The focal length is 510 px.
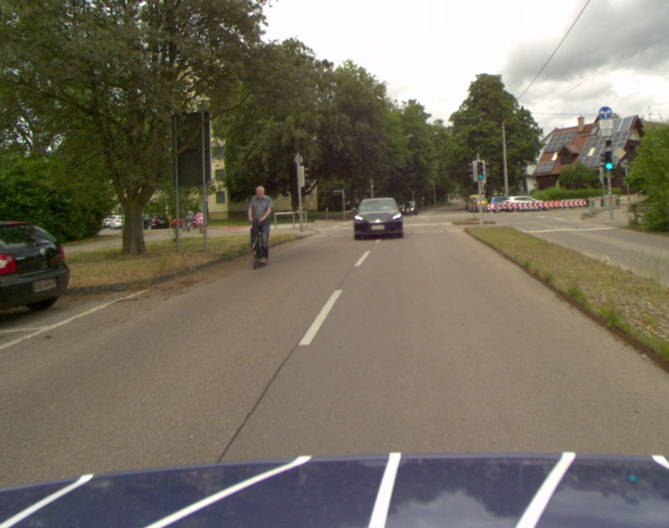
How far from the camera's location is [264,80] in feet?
39.9

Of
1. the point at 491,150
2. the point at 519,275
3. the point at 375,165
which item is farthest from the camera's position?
the point at 491,150

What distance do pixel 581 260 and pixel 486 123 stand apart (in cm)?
5593

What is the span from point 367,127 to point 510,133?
2494 centimetres

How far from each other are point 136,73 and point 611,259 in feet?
37.0

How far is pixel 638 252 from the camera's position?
12434mm

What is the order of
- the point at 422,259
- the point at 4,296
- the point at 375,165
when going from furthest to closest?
the point at 375,165 > the point at 422,259 > the point at 4,296

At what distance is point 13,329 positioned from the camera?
8.25 meters

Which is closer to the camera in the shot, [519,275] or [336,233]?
[519,275]

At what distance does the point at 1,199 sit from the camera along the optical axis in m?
20.5

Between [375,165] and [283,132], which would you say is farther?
[375,165]

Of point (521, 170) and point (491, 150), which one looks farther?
point (521, 170)

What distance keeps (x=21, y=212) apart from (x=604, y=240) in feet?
68.6

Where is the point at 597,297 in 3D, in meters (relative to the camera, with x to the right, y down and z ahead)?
(3.81, 0.48, 7.08)

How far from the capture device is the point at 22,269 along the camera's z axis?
7732 millimetres

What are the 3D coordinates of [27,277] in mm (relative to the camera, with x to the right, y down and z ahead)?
(-4137, 129, 7764)

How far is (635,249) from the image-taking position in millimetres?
12978

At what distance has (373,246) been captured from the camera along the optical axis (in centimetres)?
1649

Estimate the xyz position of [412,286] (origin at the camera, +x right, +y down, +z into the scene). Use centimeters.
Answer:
(145, 39, 911)

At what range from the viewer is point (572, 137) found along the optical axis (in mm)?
54774

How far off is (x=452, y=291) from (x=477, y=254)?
18.0 feet

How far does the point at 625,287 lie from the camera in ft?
25.1

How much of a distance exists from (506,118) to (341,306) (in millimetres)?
61523
